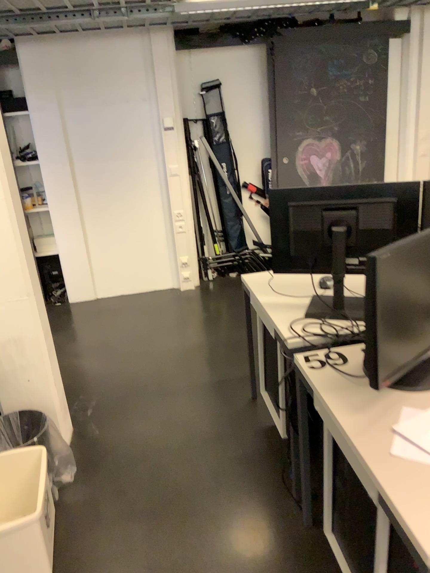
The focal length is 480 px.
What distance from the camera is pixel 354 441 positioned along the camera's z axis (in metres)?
1.18

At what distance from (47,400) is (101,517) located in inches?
23.4

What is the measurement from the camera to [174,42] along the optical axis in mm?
3846

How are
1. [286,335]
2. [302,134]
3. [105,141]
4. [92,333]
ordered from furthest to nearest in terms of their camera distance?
[302,134] > [105,141] > [92,333] > [286,335]

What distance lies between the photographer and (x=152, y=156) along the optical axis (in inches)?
160

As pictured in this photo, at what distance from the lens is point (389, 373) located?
4.12 ft

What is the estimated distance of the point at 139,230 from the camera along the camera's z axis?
4273 mm

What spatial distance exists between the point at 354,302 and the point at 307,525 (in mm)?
917

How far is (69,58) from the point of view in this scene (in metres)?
3.74

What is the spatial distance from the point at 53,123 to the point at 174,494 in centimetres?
308

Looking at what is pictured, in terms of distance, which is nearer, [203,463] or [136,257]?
[203,463]

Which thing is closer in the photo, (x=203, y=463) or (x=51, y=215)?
(x=203, y=463)

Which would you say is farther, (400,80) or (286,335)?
(400,80)

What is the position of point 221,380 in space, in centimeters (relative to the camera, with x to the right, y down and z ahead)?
(5, 61, 288)

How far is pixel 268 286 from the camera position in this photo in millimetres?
2246

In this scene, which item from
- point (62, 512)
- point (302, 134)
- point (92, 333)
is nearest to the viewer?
point (62, 512)

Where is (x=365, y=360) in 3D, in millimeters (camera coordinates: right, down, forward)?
(442, 235, 1390)

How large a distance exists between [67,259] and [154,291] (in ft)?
2.73

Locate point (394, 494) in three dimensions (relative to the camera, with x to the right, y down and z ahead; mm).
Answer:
(379, 452, 1001)

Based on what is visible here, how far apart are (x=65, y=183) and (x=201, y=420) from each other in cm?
249

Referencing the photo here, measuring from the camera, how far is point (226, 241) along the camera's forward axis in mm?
4703

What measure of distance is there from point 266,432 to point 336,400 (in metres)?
1.11

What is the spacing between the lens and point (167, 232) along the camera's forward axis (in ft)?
14.2
